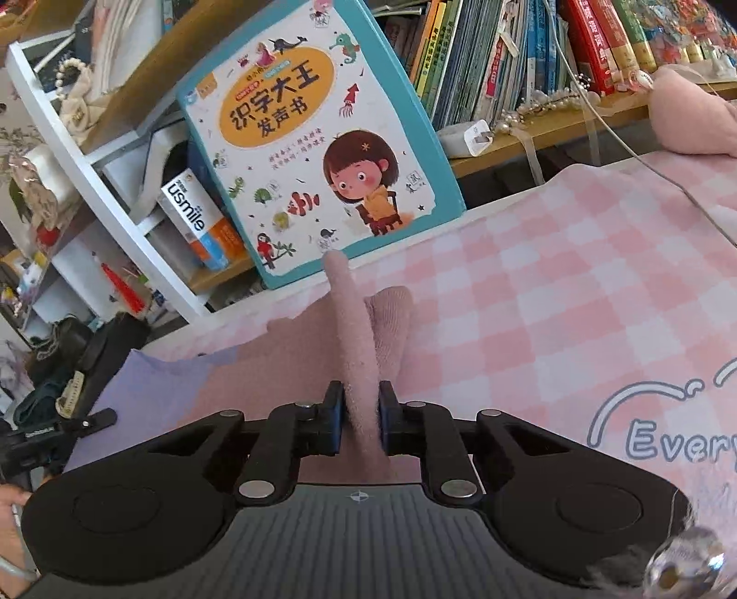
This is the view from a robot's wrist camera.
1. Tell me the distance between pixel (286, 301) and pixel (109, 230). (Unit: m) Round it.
roughly 0.31 meters
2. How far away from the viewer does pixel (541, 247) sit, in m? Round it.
roughly 0.21 meters
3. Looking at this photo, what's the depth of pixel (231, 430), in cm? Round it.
roughly 8 centimeters
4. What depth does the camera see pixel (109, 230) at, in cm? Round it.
roughly 40 centimeters
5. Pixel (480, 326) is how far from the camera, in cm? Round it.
roughly 20 centimeters
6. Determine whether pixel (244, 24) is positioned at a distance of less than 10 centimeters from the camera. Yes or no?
no
